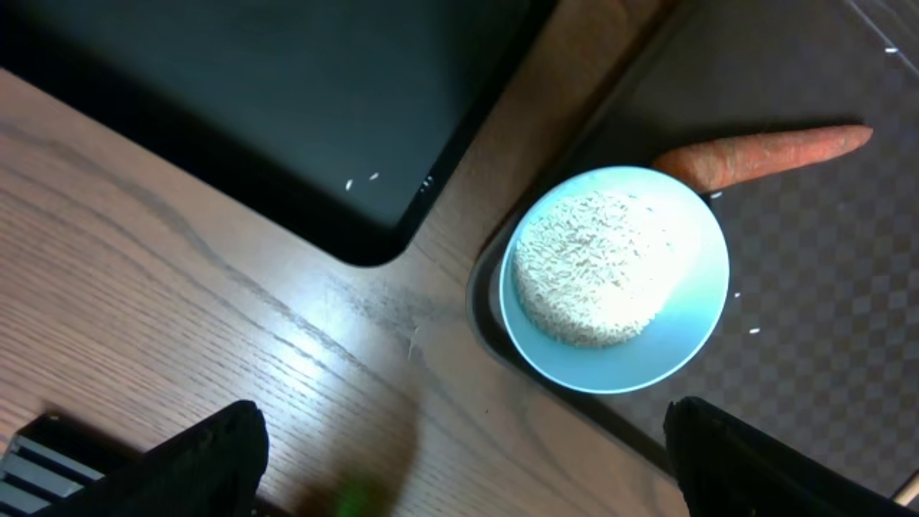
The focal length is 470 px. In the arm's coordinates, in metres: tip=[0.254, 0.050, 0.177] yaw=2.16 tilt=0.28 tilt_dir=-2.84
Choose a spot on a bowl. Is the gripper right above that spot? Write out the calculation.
Bowl: at (618, 368)
Going straight down, the gripper lands at: (436, 257)
Error right in the image ≈ 0.102 m
Error up in the image ≈ -0.058 m
Image right, in the arm's axes = (cos(yaw), sin(yaw)) = (cos(2.16), sin(2.16)) = (-0.556, 0.831)
Image up, in the arm's axes = (-sin(yaw), cos(yaw)) = (-0.831, -0.556)
Move = error right · image right + error up · image up = 0.102 · (-0.556, 0.831) + (-0.058) · (-0.831, -0.556) = (-0.009, 0.117) m
New position = tip + move = (0.254, 0.050) + (-0.009, 0.117) = (0.245, 0.167) m
Length of the move = √((-0.009)² + 0.117²) = 0.117 m
Lined up (within 0.02 m)? 0.117 ≥ 0.02, so no
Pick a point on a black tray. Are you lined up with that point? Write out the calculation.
Black tray: at (751, 65)
Going straight down, the gripper lands at: (436, 257)
Error right in the image ≈ 0.180 m
Error up in the image ≈ 0.113 m
Image right, in the arm's axes = (cos(yaw), sin(yaw)) = (cos(2.16), sin(2.16)) = (-0.556, 0.831)
Image up, in the arm's axes = (-sin(yaw), cos(yaw)) = (-0.831, -0.556)
Move = error right · image right + error up · image up = 0.180 · (-0.556, 0.831) + 0.113 · (-0.831, -0.556) = (-0.194, 0.087) m
New position = tip + move = (0.254, 0.050) + (-0.194, 0.087) = (0.060, 0.137) m
Length of the move = √((-0.194)² + 0.087²) = 0.213 m
Lined up (within 0.02 m)? 0.213 ≥ 0.02, so no
